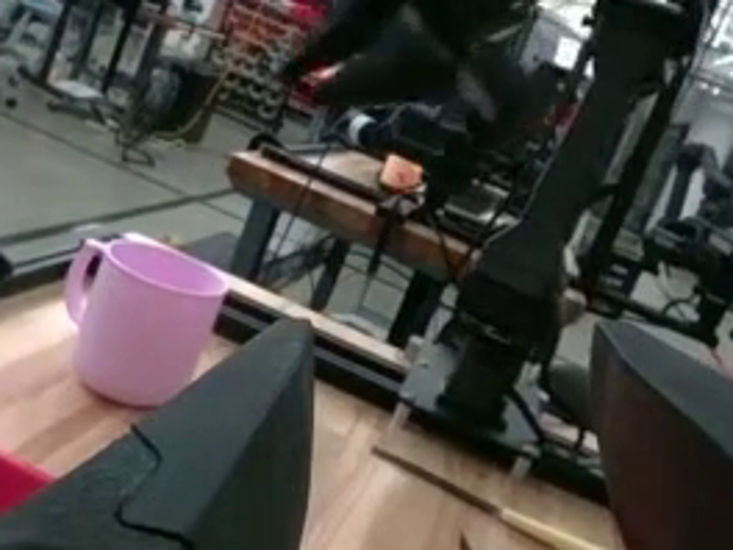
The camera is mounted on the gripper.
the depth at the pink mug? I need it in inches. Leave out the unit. 23.0
